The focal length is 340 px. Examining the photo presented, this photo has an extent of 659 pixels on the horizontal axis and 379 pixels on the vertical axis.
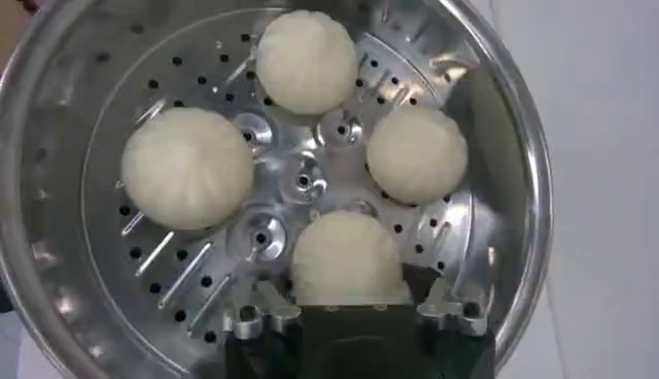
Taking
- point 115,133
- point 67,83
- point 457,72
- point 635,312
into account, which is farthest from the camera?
point 635,312

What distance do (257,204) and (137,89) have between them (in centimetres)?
11.3

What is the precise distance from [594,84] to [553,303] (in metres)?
0.28

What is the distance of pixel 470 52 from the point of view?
0.23 m

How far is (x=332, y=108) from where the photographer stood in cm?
24.4

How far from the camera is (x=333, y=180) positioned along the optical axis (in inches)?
9.74

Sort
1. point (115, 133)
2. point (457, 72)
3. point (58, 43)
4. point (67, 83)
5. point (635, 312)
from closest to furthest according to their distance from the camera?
point (58, 43) → point (67, 83) → point (115, 133) → point (457, 72) → point (635, 312)

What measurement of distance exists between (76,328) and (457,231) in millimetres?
234

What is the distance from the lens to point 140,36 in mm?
219

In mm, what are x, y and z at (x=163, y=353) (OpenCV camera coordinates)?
(-100, 94, 197)

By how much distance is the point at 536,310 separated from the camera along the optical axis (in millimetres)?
437

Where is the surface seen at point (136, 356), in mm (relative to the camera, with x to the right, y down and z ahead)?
(-111, 92, 188)

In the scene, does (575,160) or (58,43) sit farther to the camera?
(575,160)

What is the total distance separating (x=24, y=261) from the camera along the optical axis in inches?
5.40

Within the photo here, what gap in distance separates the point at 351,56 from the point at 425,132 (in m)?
0.07

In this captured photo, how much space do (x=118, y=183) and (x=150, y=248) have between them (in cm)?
4.6

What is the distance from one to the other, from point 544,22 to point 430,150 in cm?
37.1

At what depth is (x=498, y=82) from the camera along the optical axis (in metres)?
0.22

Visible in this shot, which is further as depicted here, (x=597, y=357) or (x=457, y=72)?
(x=597, y=357)

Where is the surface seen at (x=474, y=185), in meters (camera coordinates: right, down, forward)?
(0.105, -0.006, 0.247)

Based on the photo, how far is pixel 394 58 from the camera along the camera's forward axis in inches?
10.61

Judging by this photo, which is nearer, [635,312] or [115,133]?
[115,133]

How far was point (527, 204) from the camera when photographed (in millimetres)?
207
